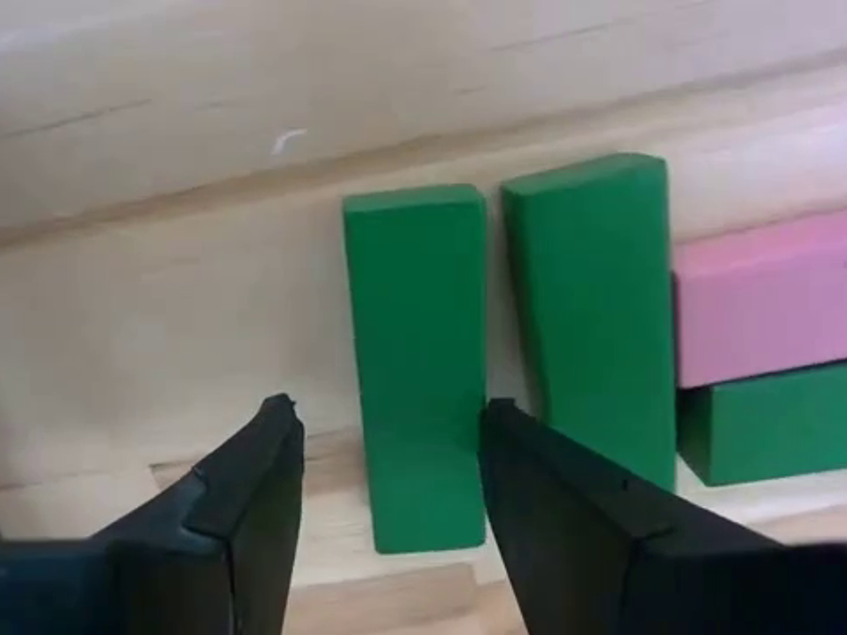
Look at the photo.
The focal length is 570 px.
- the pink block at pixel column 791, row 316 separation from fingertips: 7 cm
